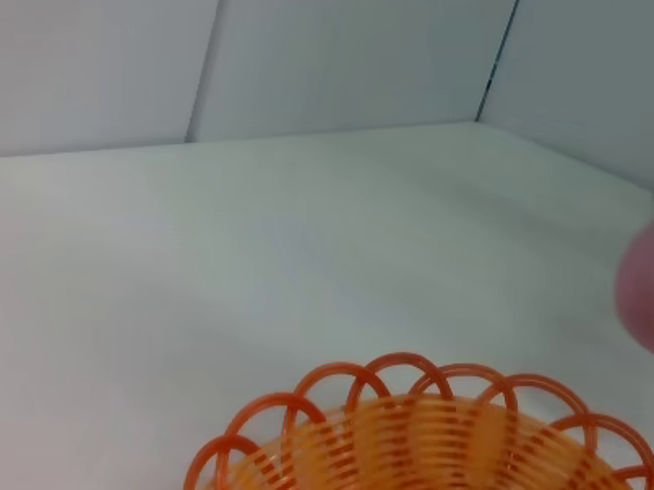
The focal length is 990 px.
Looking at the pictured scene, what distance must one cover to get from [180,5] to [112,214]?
0.14m

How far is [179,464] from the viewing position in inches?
12.62

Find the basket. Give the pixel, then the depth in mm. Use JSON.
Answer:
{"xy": [442, 476], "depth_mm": 328}

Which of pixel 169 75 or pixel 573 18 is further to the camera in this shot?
pixel 573 18

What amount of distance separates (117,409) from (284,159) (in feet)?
1.04

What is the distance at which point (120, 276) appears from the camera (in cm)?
42.8

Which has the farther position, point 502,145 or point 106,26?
point 502,145

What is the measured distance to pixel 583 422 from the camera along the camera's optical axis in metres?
0.34

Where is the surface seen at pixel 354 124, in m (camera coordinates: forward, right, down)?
(0.738, 0.021, -0.091)

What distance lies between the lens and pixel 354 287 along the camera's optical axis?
480 millimetres

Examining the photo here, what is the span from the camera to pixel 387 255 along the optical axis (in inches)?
20.82

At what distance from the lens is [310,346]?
0.41 meters

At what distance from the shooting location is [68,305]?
39.3cm

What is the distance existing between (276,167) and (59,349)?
275mm

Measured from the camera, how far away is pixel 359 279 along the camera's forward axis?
489 millimetres

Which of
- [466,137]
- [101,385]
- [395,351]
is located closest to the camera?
[101,385]

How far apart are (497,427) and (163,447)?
0.11 metres

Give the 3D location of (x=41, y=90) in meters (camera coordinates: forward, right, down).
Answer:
(0.514, -0.147, -0.080)
